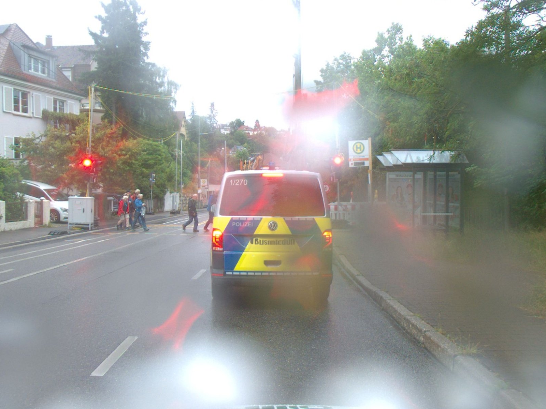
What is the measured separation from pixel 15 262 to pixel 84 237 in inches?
333

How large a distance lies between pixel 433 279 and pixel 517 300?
215cm

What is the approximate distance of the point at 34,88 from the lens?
37.0 meters

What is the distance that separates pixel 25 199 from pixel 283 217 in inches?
714

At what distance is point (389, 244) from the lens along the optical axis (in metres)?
16.6

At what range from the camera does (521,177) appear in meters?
19.3

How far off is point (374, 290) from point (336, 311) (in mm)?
1324

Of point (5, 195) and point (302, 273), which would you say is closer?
point (302, 273)

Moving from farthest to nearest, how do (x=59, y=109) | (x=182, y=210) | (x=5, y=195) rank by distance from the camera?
(x=182, y=210)
(x=59, y=109)
(x=5, y=195)

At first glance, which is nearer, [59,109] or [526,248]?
[526,248]

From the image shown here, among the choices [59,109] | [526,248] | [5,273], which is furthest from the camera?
[59,109]

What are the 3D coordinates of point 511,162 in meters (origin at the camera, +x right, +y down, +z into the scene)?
(8.86, -1.50, 20.71)

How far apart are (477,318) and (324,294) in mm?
2144

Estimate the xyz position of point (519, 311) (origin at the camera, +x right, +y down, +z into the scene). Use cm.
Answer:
(309, 128, 700)

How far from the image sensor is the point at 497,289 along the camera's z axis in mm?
8959

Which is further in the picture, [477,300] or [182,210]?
[182,210]

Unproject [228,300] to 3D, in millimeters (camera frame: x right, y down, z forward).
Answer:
(-647, 1320, 7920)

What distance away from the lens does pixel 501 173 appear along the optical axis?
19.1 metres

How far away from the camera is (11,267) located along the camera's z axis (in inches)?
456

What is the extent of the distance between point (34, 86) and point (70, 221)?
17721 mm

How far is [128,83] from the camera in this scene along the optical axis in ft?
148

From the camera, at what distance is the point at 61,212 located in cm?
2694

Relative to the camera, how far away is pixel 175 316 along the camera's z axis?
7.32 m
